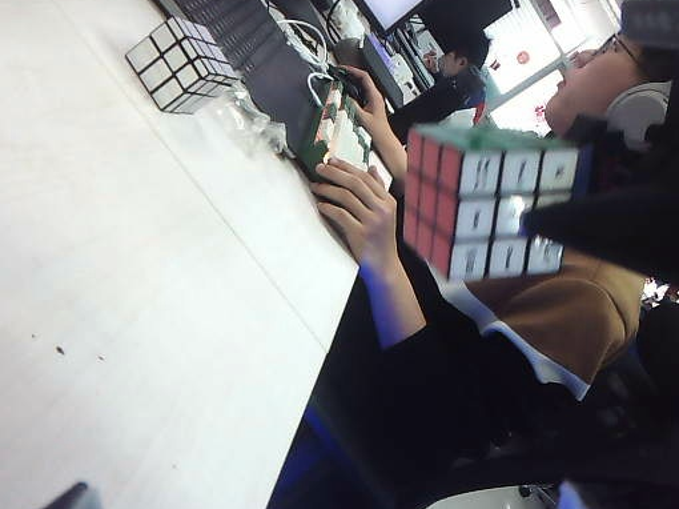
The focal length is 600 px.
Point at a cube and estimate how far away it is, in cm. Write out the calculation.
Location: (179, 63)
Opposite edges: (147, 90), (214, 41)
Span in the image = √((214 − 147)² + (90 − 41)²) = 83 px
True span ≈ 7.5 cm
Distance = focal length × true span / span in the image = 600 × 7.5 / 83 = 54.2 cm
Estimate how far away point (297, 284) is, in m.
0.574
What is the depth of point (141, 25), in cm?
58.0
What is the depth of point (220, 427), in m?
0.373
